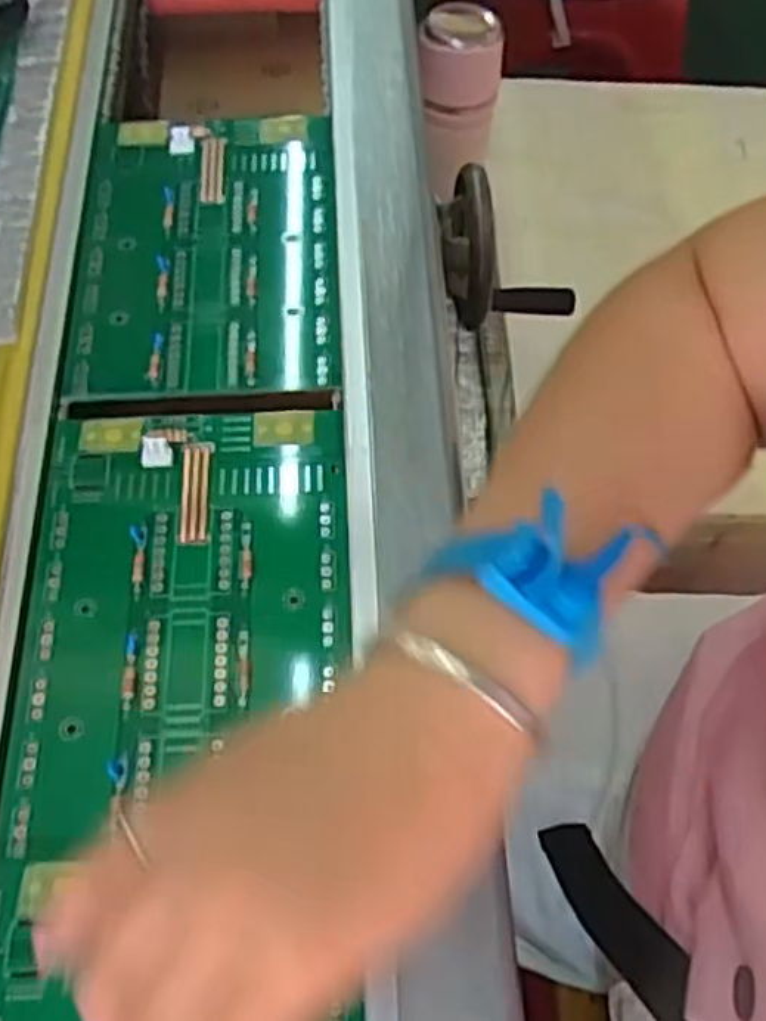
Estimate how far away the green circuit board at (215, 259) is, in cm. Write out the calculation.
Edges: (204, 123), (204, 396)
Physical size ≈ 13.3 cm
Apparent size = 396 − 123 = 273 px
Focal length ≈ 960 px
Depth = focal length × physical size / apparent size = 960 × 13.3 / 273 = 46.8 cm
